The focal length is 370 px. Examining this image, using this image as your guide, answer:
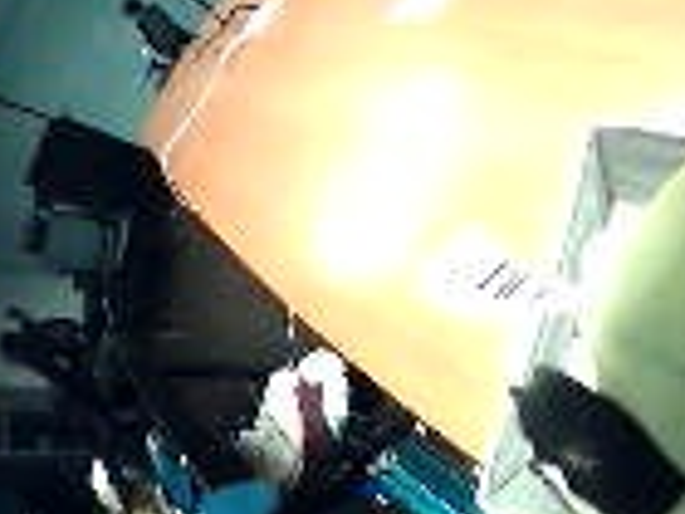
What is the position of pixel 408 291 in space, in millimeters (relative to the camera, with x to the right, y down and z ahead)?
(93, 48, 530)

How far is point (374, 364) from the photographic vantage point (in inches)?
21.24

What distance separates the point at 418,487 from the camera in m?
0.470

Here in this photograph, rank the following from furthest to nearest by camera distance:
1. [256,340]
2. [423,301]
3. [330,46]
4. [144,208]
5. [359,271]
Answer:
[144,208] → [256,340] → [330,46] → [359,271] → [423,301]

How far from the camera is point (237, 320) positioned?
8.005ft

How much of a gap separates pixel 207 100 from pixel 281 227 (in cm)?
86.6

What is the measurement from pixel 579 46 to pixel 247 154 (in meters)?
0.793

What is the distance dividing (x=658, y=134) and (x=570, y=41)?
0.350m

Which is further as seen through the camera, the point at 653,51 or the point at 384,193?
the point at 384,193

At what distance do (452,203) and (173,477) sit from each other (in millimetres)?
727

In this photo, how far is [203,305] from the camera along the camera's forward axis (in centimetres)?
283.0

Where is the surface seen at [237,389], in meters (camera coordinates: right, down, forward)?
(-0.715, 0.816, 2.349)

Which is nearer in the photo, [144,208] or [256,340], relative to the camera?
[256,340]

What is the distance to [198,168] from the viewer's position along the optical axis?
120.5 cm

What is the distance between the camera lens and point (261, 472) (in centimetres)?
123.2

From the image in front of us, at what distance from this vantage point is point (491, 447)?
231 millimetres

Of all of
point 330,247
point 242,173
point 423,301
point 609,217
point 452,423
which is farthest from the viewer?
point 242,173

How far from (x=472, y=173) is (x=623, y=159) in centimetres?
24.7

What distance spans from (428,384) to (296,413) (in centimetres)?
85.6

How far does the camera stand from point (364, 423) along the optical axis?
118.9cm

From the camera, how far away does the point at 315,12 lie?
101.6 cm

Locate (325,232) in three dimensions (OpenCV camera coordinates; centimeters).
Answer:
(-3.2, -4.4, 68.7)

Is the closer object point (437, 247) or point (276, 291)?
point (437, 247)
